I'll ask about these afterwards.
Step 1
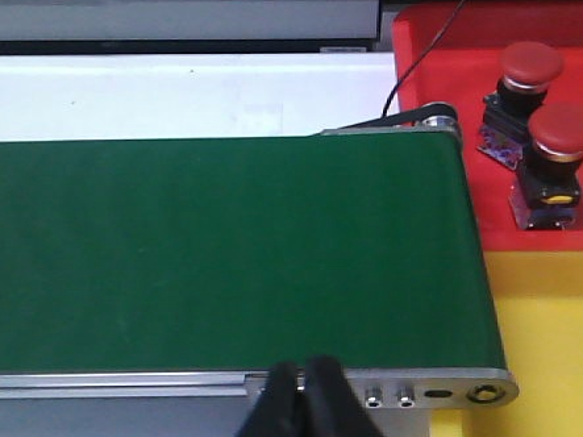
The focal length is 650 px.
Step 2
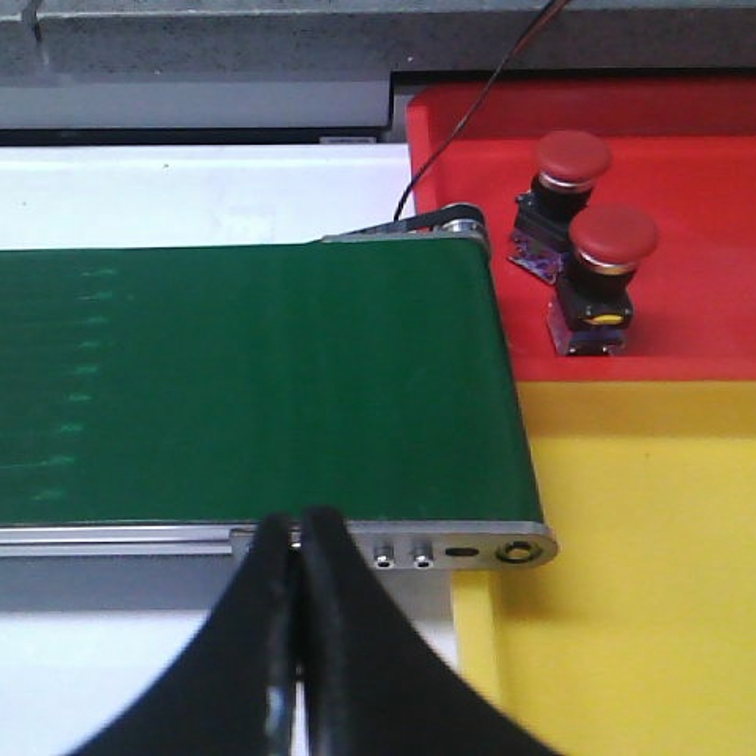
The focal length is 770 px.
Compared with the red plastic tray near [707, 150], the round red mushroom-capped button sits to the left in the photo.
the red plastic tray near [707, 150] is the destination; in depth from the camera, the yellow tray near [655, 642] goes farther
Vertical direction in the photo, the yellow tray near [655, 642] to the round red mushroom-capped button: up.
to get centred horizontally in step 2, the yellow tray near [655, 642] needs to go left.
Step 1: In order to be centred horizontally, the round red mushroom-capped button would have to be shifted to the left.
